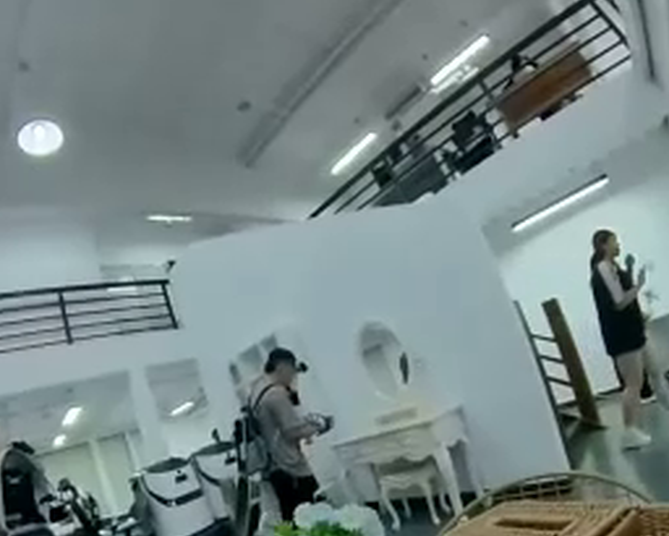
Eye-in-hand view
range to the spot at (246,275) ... 4.09 metres.
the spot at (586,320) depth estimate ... 3.93 metres.
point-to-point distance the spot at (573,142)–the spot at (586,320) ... 1.76 metres.
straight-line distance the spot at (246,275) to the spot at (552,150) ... 3.24 metres.
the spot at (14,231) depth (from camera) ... 4.32 metres.
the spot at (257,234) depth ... 4.03 metres.
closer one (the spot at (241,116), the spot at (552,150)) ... The spot at (552,150).
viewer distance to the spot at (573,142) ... 3.63 metres.
